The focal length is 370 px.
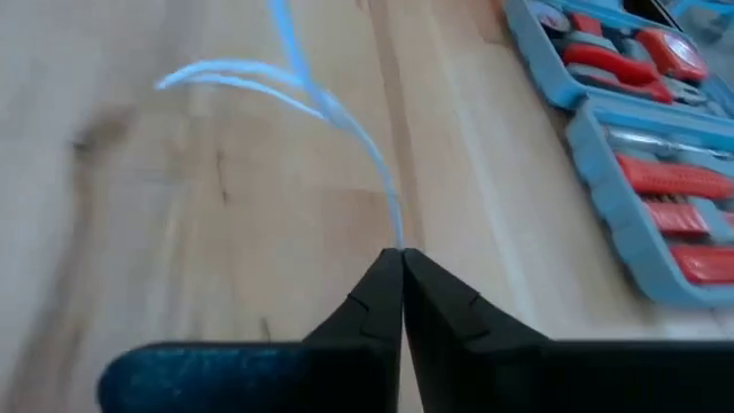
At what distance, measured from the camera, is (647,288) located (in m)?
0.174

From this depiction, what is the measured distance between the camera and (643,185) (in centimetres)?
19.8

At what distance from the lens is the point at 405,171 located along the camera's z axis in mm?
175

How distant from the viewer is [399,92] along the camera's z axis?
203 millimetres

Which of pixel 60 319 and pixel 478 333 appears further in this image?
pixel 60 319

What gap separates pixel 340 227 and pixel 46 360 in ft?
0.314

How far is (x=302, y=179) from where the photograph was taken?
0.506ft

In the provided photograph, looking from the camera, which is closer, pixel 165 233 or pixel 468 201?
pixel 165 233

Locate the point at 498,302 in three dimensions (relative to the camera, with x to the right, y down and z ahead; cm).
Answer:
(5.5, 4.0, 15.5)

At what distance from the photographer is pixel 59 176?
0.405ft

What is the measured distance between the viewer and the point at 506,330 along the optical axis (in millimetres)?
62

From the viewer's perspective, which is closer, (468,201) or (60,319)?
(60,319)

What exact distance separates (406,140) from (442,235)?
52mm

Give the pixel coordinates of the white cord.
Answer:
(344, 126)

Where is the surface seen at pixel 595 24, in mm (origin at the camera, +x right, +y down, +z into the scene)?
(186, -146, 299)

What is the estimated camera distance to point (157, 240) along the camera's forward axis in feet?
0.405

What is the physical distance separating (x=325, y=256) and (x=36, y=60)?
0.134m

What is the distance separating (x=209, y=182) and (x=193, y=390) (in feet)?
0.380
